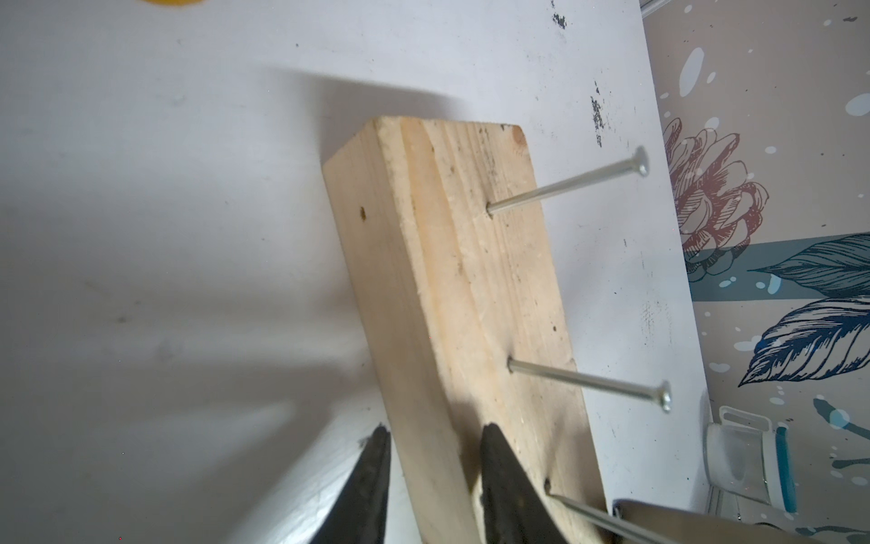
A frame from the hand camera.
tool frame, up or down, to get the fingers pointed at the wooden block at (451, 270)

up

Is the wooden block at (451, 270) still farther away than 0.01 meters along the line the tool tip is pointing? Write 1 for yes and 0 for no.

1

